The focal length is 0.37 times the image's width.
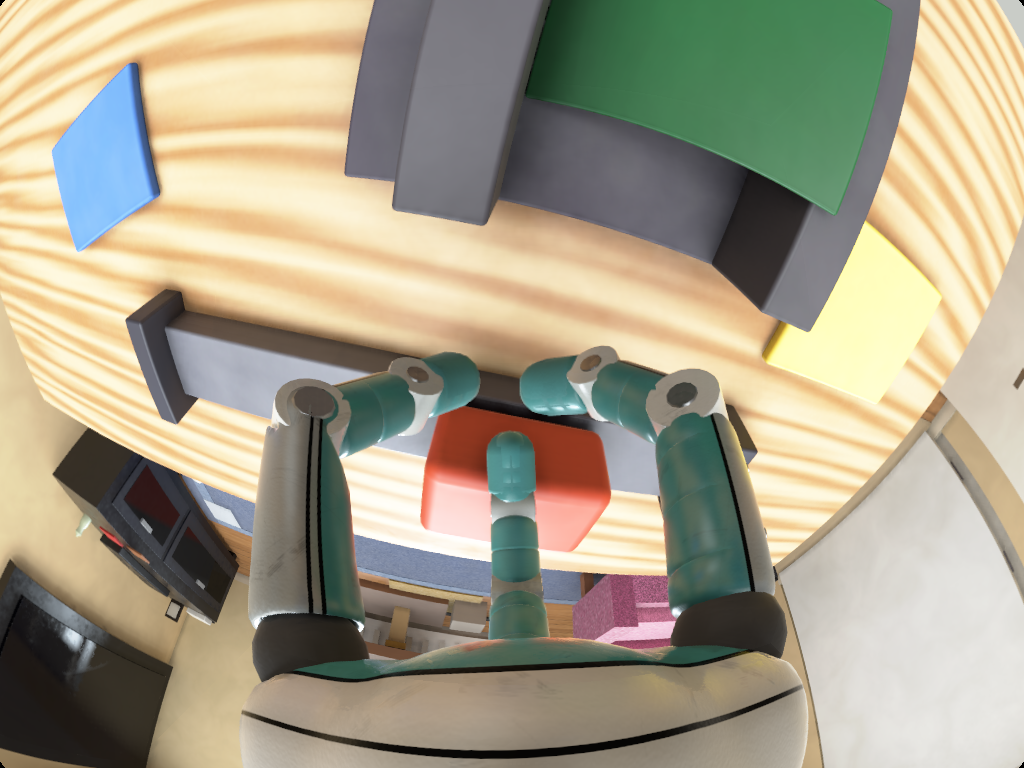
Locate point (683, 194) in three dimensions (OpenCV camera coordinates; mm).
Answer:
(73, -81, 138)

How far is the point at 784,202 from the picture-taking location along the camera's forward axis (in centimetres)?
10.4

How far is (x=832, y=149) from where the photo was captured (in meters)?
0.075

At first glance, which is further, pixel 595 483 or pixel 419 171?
pixel 595 483

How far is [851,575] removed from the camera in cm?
156.1

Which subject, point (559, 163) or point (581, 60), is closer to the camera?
point (581, 60)

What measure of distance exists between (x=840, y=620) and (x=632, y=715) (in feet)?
9.840

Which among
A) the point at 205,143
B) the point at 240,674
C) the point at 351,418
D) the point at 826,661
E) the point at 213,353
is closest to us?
the point at 351,418

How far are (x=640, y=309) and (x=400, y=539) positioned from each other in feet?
1.016

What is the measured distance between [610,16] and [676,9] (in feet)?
0.078

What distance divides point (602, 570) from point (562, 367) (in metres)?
0.349

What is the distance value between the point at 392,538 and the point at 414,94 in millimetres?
371

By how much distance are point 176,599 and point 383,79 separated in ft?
12.012

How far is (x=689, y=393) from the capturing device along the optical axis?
0.251 ft

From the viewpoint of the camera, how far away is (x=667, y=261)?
0.177 metres

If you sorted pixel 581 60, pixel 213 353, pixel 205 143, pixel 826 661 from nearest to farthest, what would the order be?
pixel 581 60
pixel 205 143
pixel 213 353
pixel 826 661

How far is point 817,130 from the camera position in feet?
0.247

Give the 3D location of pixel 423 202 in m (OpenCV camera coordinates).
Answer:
(-0.026, -0.053, 0.102)

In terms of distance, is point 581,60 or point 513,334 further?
point 513,334

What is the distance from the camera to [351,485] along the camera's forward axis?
0.302 meters

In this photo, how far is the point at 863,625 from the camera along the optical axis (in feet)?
4.268

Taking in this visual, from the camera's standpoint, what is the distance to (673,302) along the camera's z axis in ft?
0.626

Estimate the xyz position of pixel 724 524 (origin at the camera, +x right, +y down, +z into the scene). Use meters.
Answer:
(0.034, 0.022, 0.052)
